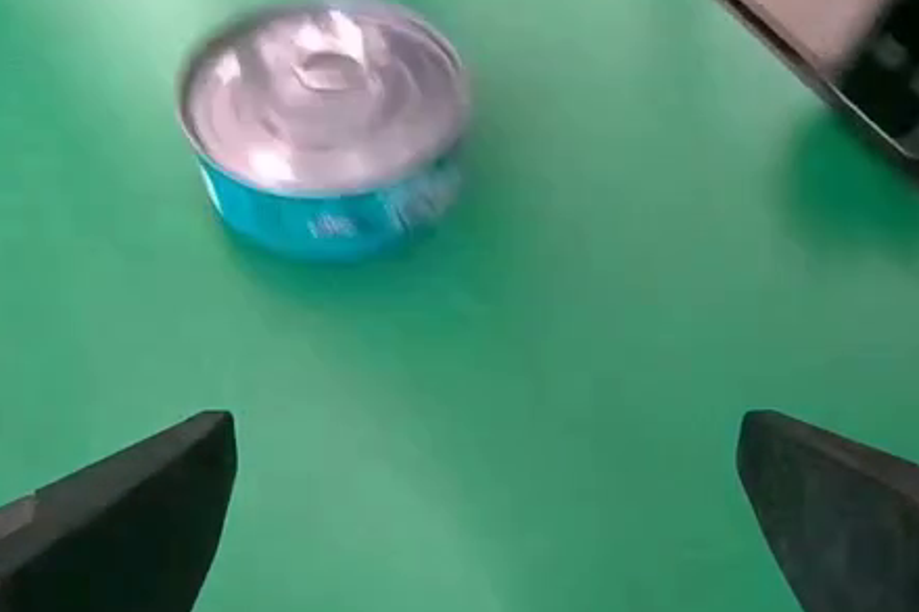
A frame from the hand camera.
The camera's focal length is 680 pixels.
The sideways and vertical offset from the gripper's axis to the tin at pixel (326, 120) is 4 cm to the left and 4 cm up.
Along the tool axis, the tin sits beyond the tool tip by 11 cm.
